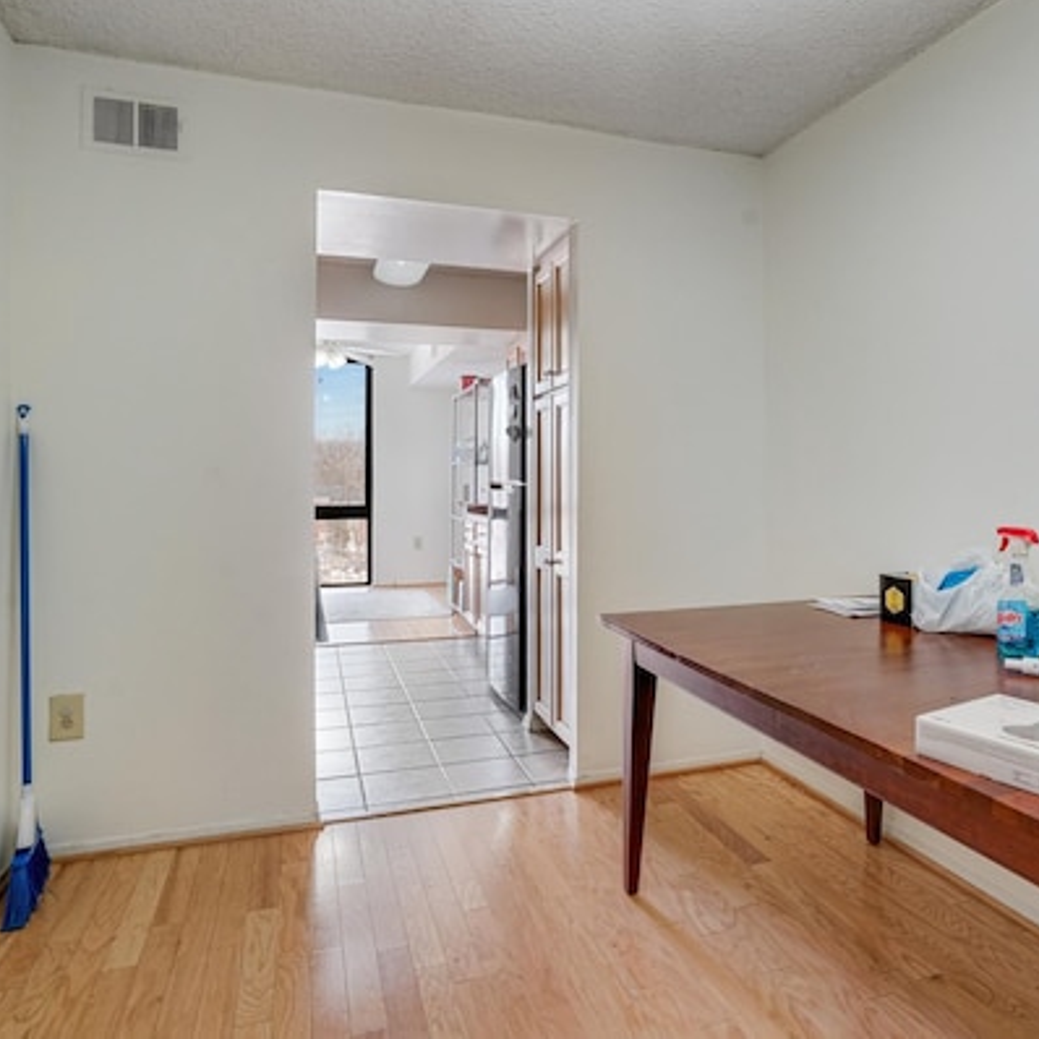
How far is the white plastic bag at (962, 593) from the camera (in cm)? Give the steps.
Edges: (912, 592), (1000, 592)
Real size ≈ 20.6 cm
Size in pixels = 1000 − 912 = 88 px
Focal length ≈ 780 px
Depth = focal length × real size / size in pixels = 780 × 20.6 / 88 = 182.6 cm
